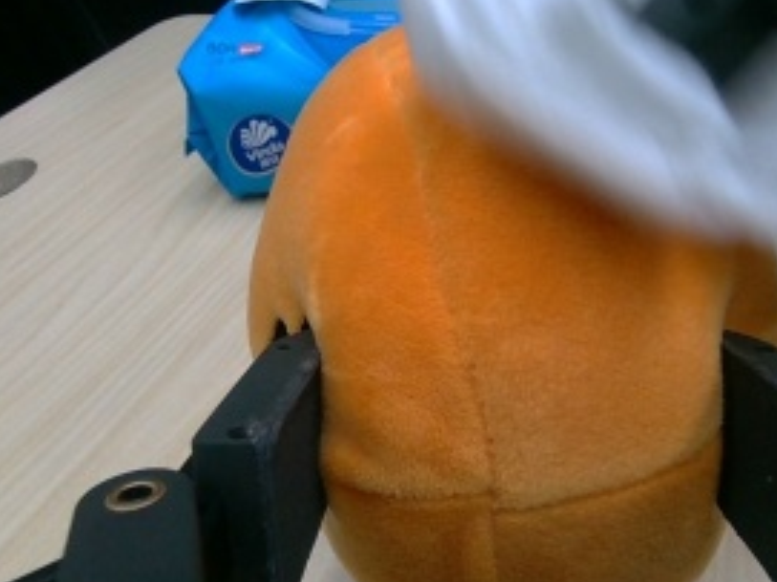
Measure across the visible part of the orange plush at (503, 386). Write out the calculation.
Real size ≈ 8.1 cm
Edge pixels: (260, 239), (719, 516)
Size in pixels = √((719 - 260)² + (516 - 239)²) = 536 px
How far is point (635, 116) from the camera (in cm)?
7.6
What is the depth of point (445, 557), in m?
0.081
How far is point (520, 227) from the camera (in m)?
0.075
